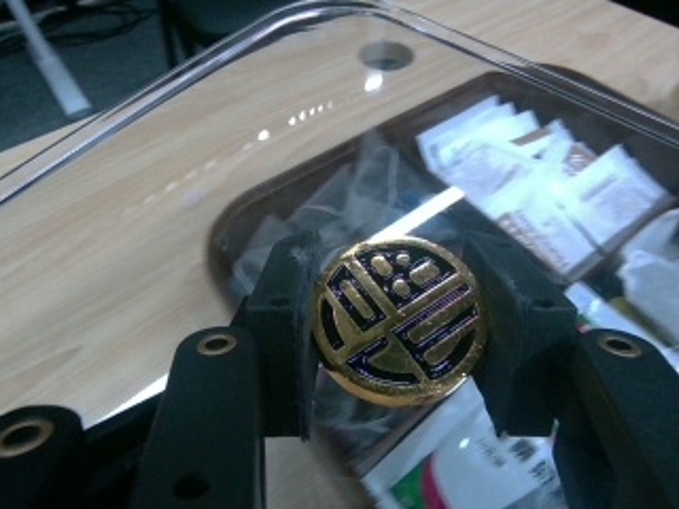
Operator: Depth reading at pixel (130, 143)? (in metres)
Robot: 0.349 metres.
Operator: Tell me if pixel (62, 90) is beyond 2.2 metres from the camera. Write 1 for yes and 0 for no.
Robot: 0
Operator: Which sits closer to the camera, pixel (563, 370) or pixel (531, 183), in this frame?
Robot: Pixel (563, 370).
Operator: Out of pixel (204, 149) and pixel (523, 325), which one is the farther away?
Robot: Pixel (204, 149).
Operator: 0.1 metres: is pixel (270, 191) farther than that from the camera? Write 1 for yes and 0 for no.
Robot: 1
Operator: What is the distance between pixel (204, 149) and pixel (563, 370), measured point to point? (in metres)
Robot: 0.315 metres.
